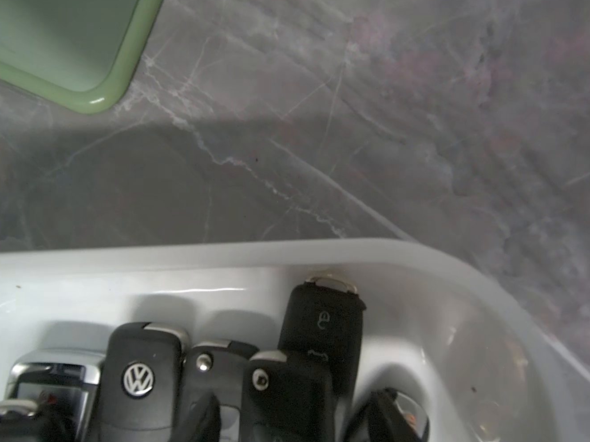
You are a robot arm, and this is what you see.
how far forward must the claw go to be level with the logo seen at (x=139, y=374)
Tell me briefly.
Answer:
24 millimeters more.
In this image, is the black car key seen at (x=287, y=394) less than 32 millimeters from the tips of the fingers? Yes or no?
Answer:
Yes
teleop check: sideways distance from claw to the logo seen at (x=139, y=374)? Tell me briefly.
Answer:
Estimate: 60 millimeters left.
